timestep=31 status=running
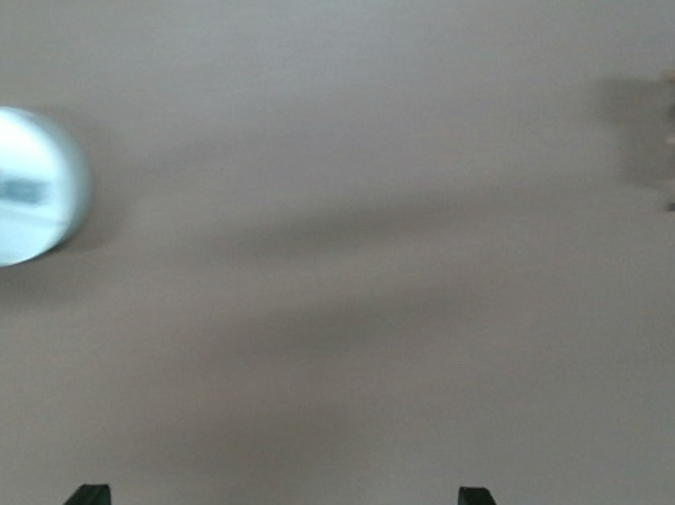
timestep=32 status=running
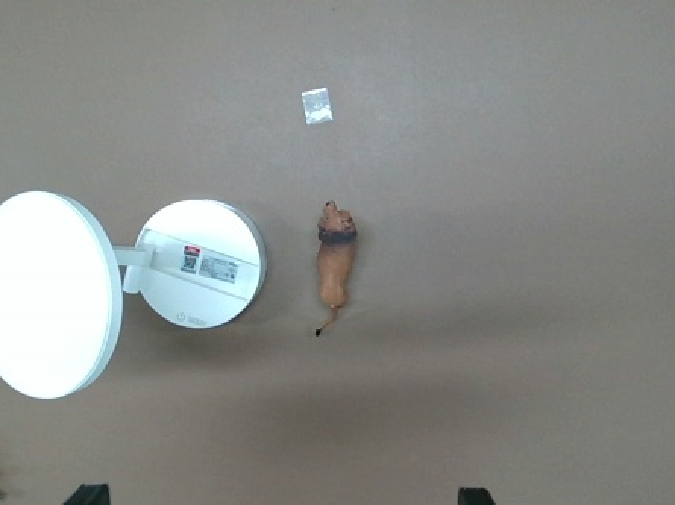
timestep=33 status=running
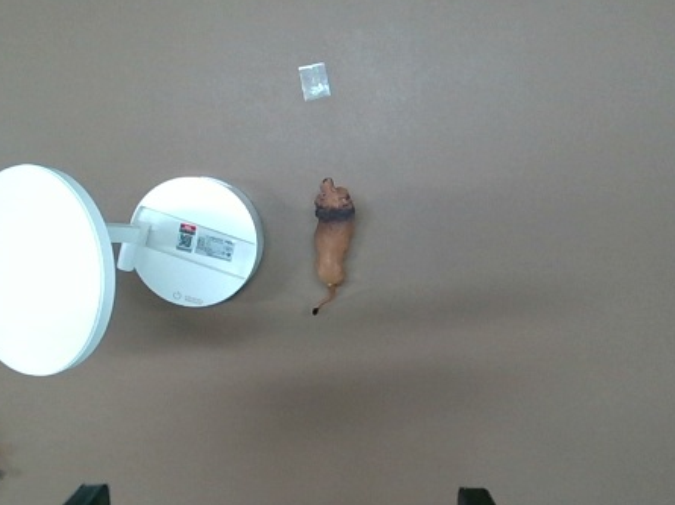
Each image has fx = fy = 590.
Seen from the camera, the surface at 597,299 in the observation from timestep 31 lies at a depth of 19.9 inches.
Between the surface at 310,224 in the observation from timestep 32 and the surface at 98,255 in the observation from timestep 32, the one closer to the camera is the surface at 98,255 in the observation from timestep 32.
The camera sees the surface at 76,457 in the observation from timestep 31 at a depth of 21.0 inches.
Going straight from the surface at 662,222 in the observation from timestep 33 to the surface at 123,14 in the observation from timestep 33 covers 20.5 inches.
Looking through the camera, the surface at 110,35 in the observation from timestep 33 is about 21.0 inches away.
